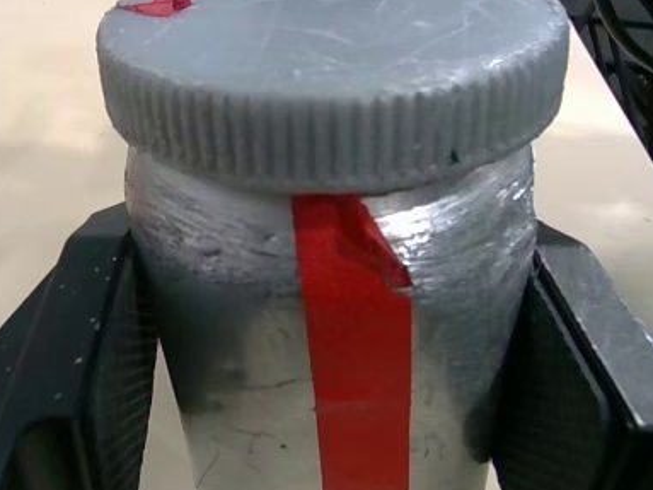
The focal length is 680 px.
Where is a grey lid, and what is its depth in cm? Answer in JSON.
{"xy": [360, 72], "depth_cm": 5.9}
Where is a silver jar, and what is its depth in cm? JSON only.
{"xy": [394, 81], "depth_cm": 5.7}
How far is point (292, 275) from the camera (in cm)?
6.3
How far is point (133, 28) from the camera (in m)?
0.071
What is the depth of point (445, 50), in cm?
6.2
